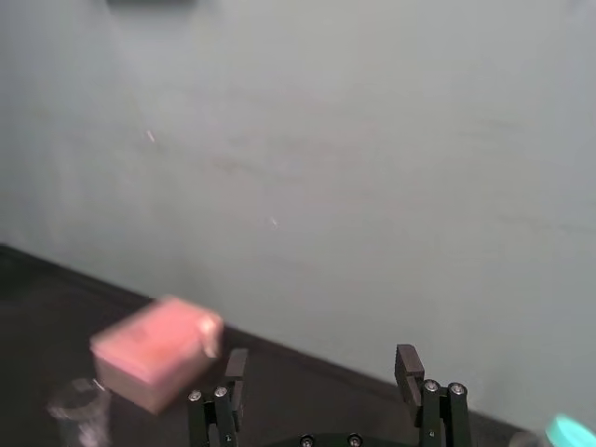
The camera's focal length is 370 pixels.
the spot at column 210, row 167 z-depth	78.6 centimeters
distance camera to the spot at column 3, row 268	61.5 centimeters
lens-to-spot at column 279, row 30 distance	64.4 centimeters
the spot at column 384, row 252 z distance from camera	69.1 centimeters
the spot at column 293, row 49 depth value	64.4 centimeters
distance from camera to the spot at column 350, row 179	67.4 centimeters
